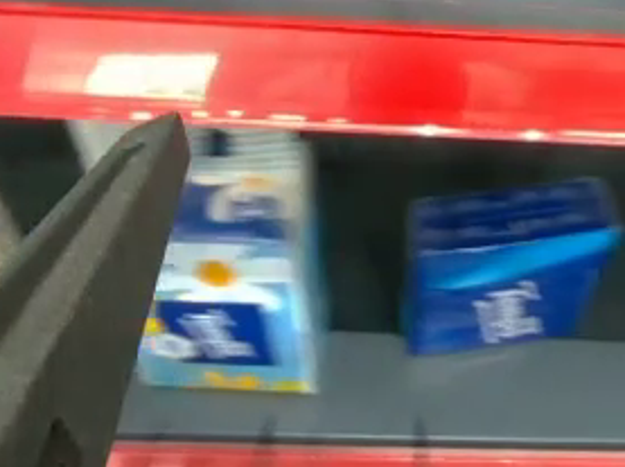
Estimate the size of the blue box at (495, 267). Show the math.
True span ≈ 15.3 cm
Edge pixels: (406, 279), (612, 253)
Span in pixels = √((612 - 406)² + (279 - 253)²) = 208 px
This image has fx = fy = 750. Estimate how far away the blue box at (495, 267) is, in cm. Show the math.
Distance = focal length × true span / span in pixels = 750 × 15.3 / 208 = 55.2 cm
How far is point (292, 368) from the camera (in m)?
0.563
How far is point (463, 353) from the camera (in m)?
0.629
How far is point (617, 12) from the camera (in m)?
0.267
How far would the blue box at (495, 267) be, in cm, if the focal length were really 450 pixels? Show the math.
Distance = focal length × true span / span in pixels = 450 × 15.3 / 208 = 33.1 cm
